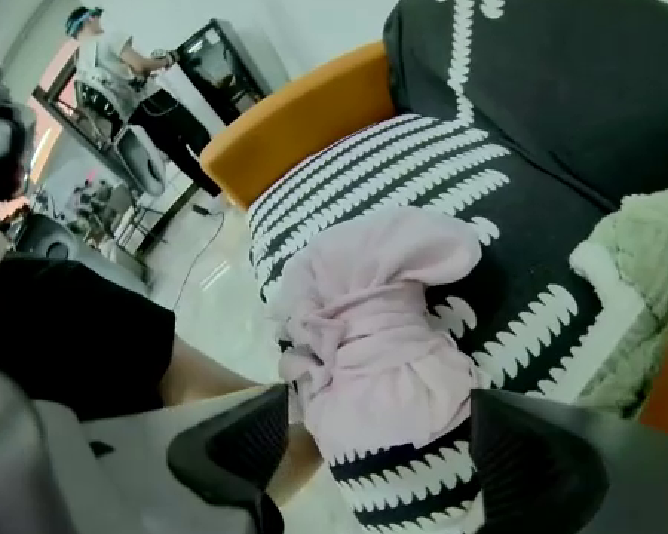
### Quick one: depth of the point at 480,206? Measure in cm.
25.9

### Quick one: depth of the point at 539,159? Measure in cm.
24.2

### Quick one: depth of the point at 548,214? Measure in cm.
20.5

### Quick one: depth of the point at 443,147? Measure in cm.
36.7

